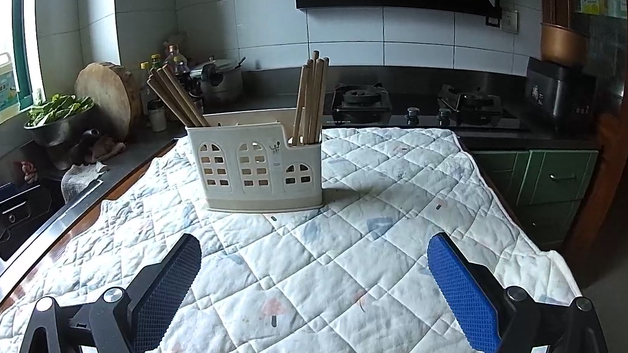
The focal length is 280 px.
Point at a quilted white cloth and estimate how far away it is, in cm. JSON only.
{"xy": [316, 325], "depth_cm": 24.3}
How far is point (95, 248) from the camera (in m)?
0.333
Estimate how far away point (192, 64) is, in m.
1.228
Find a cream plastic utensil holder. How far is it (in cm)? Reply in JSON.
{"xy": [250, 170], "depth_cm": 39.2}
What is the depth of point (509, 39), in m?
0.985
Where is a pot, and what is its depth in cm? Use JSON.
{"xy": [220, 76], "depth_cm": 101.7}
